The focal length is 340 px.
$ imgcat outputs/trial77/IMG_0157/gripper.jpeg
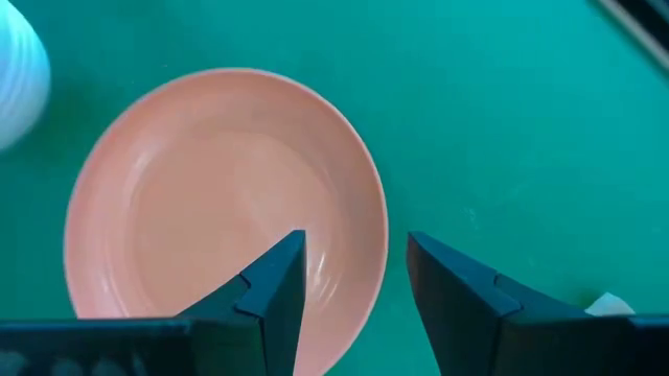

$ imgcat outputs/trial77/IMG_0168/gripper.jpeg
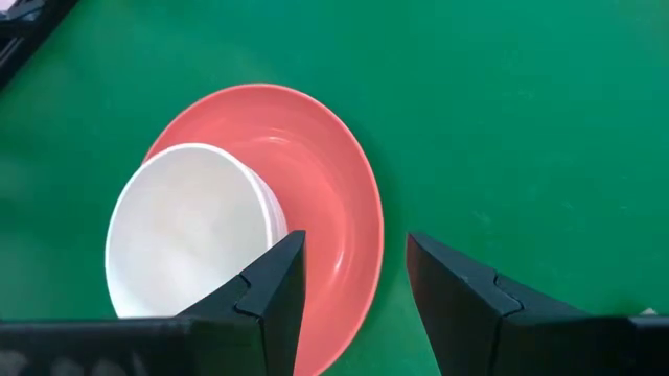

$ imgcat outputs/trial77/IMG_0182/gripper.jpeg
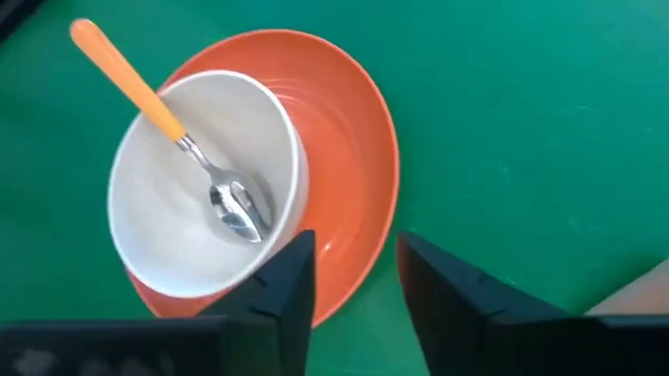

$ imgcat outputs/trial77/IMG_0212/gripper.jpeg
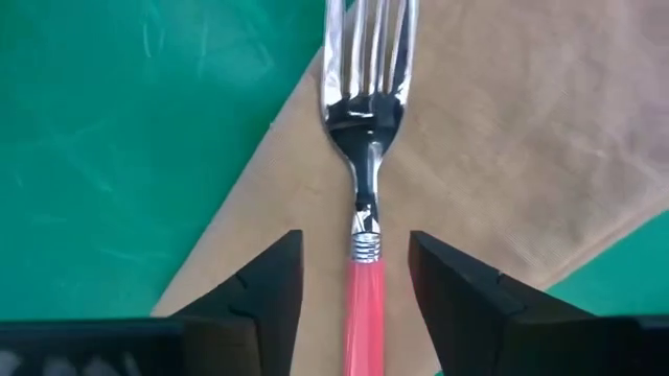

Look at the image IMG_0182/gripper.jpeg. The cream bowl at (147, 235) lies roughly 204 millimeters from the fingertips.
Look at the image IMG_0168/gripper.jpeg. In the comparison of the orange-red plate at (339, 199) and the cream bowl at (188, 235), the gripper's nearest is the orange-red plate.
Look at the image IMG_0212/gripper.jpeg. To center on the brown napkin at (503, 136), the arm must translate right.
